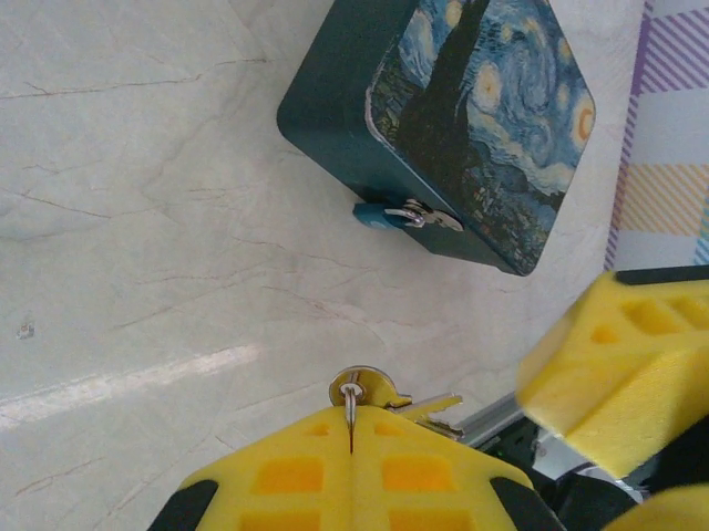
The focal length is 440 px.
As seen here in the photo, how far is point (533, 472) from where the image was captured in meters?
0.408

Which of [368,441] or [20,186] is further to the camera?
[20,186]

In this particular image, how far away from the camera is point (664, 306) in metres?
0.093

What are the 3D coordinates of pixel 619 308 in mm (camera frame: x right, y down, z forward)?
(59, 9, 93)

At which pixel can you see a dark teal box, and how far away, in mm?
(332, 100), 185 mm

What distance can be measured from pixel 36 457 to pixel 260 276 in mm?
127

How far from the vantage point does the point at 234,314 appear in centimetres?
23.2

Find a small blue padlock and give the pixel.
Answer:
(382, 215)

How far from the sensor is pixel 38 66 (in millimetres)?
160

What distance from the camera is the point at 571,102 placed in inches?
10.41

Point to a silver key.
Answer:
(377, 389)

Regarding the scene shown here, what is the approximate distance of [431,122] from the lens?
0.629 feet

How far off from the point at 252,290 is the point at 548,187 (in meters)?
0.190

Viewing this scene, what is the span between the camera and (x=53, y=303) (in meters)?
0.178

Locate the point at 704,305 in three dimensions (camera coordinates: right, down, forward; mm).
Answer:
(78, 9, 95)

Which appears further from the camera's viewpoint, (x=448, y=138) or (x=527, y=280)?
(x=527, y=280)

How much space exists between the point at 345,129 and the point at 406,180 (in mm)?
40

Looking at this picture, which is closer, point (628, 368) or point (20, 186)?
point (628, 368)

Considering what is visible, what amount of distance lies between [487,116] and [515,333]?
0.278 metres

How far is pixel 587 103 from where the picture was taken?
0.911 feet
